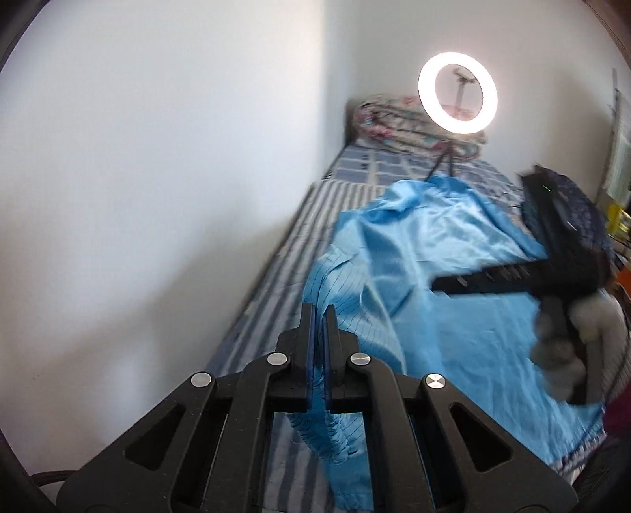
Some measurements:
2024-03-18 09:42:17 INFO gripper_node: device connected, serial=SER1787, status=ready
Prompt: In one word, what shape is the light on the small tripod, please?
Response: Ring

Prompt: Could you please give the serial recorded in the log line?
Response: SER1787

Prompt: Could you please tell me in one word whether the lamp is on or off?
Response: On

Prompt: Tell me: the spot at pixel <385, 100> or the striped bed seen at <276, 276>, which is nearer the camera?
Response: striped bed seen at <276, 276>

Prompt: What's the distance from my viewpoint to the spot at pixel <335, 350>? Use inches. Digits only.
Response: 3.3

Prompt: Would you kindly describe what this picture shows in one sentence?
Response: A black two-fingered gripper holds part of a shiny light blue cloth spread over a striped bed, with a glowing ring light behind it and a gloved hand holding another black device at the right.

